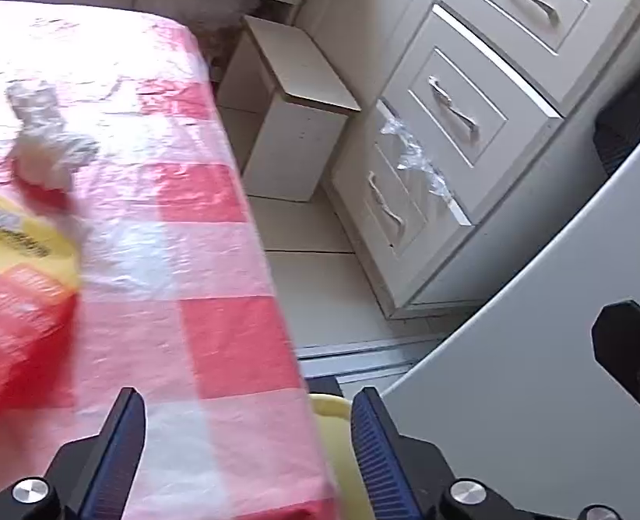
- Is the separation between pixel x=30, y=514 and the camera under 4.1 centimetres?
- Nope.
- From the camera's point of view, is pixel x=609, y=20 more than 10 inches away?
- Yep.
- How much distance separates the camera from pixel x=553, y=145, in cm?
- 62.0 centimetres.
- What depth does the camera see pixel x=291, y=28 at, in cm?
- 109.2 centimetres.
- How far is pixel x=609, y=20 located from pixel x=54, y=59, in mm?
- 644 millimetres.
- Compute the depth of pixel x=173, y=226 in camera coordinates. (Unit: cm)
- 27.1 centimetres.
